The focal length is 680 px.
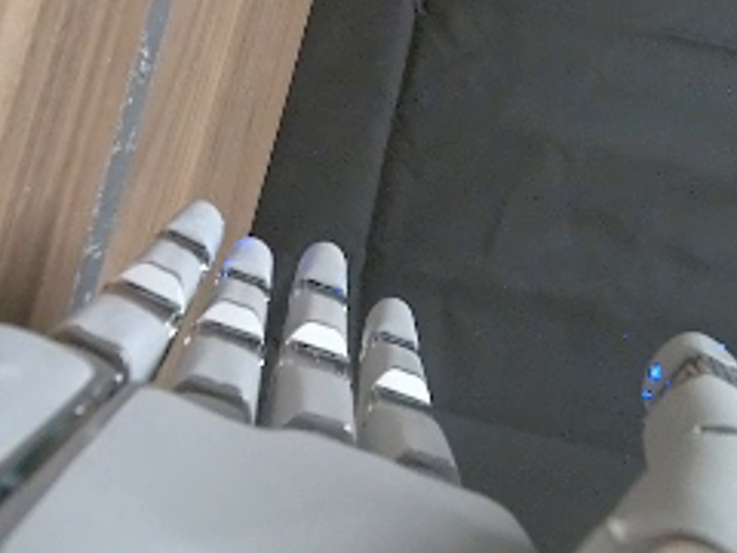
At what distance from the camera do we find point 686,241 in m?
0.505

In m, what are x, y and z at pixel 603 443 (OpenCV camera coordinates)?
(0.178, 0.116, 0.513)

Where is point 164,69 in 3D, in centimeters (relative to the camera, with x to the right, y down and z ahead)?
(-7.9, -7.5, 26.5)

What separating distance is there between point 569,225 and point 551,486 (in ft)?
0.598

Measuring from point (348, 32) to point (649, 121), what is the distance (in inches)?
9.12

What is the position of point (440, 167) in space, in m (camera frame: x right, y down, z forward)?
(0.054, -0.075, 0.506)

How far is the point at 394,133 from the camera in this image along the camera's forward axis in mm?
506

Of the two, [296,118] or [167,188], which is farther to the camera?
[296,118]

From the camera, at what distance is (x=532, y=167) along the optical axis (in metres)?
0.505

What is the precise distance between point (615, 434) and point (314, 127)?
310 millimetres

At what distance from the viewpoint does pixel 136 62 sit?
24.1 cm

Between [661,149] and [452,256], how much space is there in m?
0.172

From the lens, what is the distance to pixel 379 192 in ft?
1.665

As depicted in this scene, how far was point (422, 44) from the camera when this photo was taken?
50.4 cm

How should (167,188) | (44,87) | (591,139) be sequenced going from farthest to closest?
1. (591,139)
2. (167,188)
3. (44,87)

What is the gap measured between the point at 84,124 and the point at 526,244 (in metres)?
0.359

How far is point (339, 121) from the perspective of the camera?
0.507 meters

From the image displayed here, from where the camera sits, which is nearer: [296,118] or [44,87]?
[44,87]

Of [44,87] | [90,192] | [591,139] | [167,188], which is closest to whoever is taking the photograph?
[44,87]

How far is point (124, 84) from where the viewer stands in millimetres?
234

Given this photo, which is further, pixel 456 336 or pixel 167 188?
pixel 456 336

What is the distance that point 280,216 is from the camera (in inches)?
20.05

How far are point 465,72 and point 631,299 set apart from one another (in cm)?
20.0
